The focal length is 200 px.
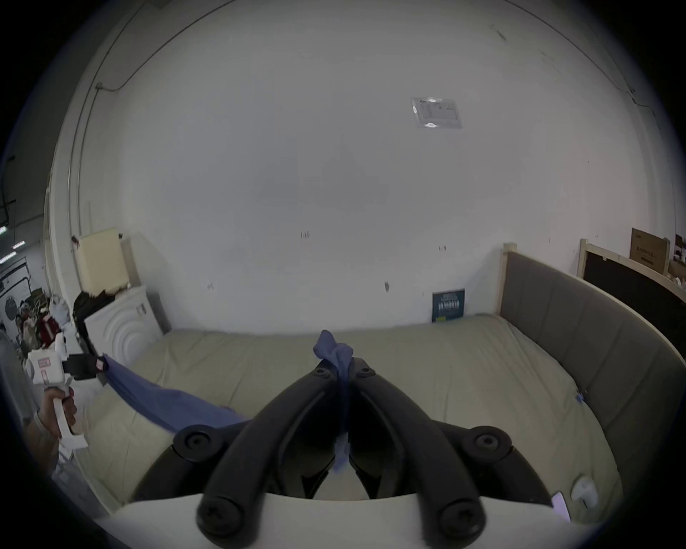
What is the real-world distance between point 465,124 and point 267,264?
1.172 metres

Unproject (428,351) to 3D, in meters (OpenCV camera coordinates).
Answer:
(0.322, 0.289, 0.689)

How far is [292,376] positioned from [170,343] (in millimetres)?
877

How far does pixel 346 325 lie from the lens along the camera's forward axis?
39.27 inches

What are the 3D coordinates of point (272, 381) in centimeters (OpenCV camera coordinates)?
(-25.3, 38.2, 64.0)

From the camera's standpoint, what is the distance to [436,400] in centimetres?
46.7

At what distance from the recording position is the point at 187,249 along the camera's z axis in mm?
968

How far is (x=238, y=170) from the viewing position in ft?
2.673

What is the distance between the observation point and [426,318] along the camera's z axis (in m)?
0.948

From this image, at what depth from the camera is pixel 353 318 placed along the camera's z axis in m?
0.982

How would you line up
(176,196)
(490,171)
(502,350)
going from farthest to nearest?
(176,196) > (490,171) > (502,350)

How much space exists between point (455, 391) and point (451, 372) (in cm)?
8.8

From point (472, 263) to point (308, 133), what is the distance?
3.162 feet

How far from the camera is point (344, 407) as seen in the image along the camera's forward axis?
0.283 ft

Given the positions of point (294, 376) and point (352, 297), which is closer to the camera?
point (294, 376)

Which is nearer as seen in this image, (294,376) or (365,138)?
(294,376)

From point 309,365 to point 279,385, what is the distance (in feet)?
0.467

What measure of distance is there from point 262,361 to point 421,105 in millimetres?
1322

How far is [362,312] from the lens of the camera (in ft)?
3.176

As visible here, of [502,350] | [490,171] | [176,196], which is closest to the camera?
[502,350]

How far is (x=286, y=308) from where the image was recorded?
1000 millimetres

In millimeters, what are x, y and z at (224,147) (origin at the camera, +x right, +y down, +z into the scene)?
(-599, -644, 780)
